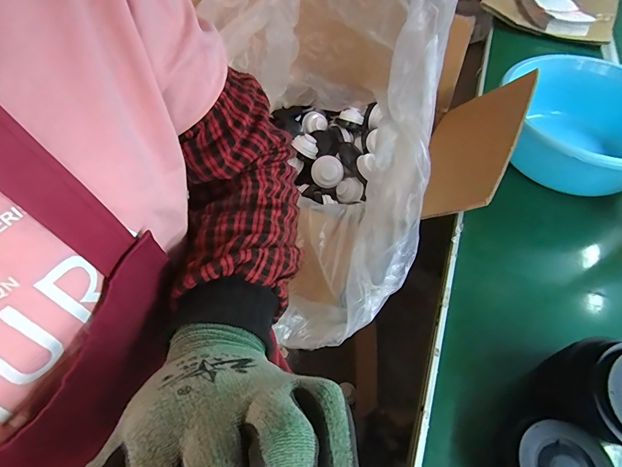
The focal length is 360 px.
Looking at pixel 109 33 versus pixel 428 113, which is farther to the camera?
pixel 428 113

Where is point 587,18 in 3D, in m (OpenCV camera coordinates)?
(0.705, -0.548, 0.925)

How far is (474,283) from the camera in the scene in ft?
2.260

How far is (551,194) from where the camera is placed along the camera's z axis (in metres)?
0.759

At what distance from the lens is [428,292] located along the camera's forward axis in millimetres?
1395

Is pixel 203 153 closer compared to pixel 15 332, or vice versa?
pixel 15 332

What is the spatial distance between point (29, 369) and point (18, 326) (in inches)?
0.92

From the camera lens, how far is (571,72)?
2.516 feet

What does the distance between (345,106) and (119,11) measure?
0.789 m

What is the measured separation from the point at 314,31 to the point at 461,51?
319mm

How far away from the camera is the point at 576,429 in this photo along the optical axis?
0.440 meters

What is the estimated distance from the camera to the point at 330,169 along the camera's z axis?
2.739 ft

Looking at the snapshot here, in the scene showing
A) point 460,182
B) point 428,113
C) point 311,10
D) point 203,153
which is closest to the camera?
point 203,153

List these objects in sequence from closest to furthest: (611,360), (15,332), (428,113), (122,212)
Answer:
1. (15,332)
2. (122,212)
3. (611,360)
4. (428,113)

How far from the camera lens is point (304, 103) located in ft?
3.060

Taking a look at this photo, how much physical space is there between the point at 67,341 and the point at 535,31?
4.281ft

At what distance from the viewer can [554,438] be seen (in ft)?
1.427

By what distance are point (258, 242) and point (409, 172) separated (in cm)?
39.8

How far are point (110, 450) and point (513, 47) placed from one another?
130.9 centimetres

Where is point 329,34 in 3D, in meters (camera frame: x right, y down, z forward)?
(0.040, -0.427, 0.779)

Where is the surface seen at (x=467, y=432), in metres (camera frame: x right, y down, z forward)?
(0.231, 0.292, 0.533)

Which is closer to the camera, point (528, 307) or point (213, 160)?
point (213, 160)

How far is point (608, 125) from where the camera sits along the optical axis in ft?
2.469
